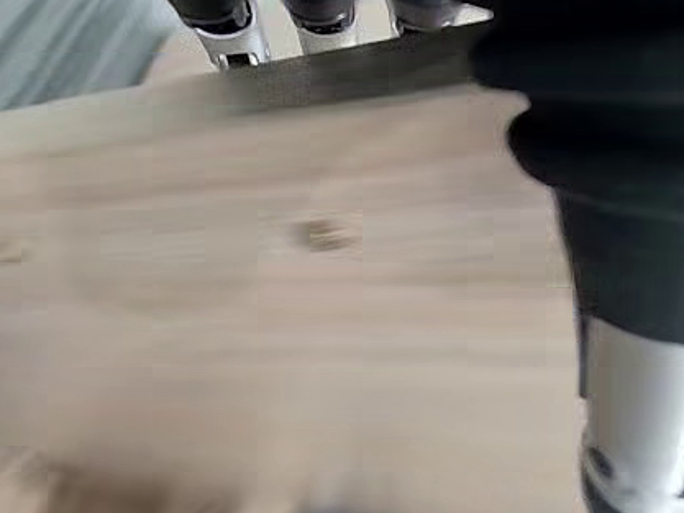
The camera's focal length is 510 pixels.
Q1. ok so the spot at (371,102) and the spot at (284,202), which one is further away from the camera in this shot
a. the spot at (284,202)
b. the spot at (371,102)
A1. a. the spot at (284,202)

Q2. Please report the distance between the lens and the spot at (606,315).
a. 15 centimeters
b. 7 centimeters
c. 10 centimeters
A2. b. 7 centimeters

Q3. Find the distance between the spot at (612,361) and the camera.
a. 2 centimeters
b. 4 centimeters
c. 7 centimeters
A3. c. 7 centimeters

Q4. How far off is the spot at (450,184) from whoever took this picture?
a. 11 centimeters
b. 20 centimeters
A4. a. 11 centimeters

Q5. Is it the spot at (4,235) or the spot at (538,189) that's closer to the camera?
a. the spot at (538,189)
b. the spot at (4,235)
A5. a. the spot at (538,189)

